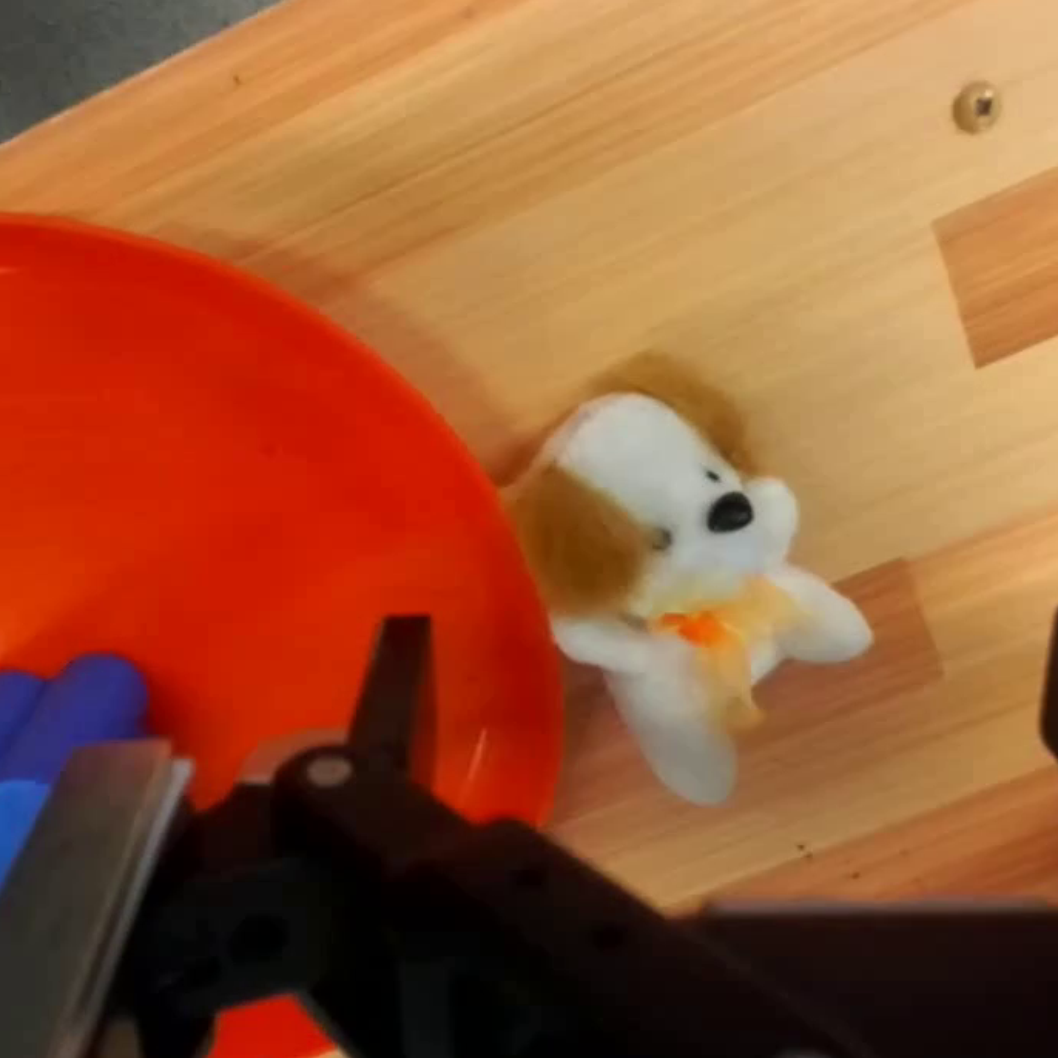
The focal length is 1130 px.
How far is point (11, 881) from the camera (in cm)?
9.7
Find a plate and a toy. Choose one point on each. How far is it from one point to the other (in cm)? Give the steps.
Plate: at (107, 401), depth ≈ 21.5 cm
Toy: at (648, 586), depth ≈ 20.7 cm
Difference in the image plane ≈ 10.8 cm
Depth difference = 21.5 − 20.7 = 0.8 cm
Distance = √(difference in the image plane² + depth difference²) = √(10.8² + 0.8²) = 10.8 cm
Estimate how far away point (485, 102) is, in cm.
19.9
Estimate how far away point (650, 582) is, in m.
0.207
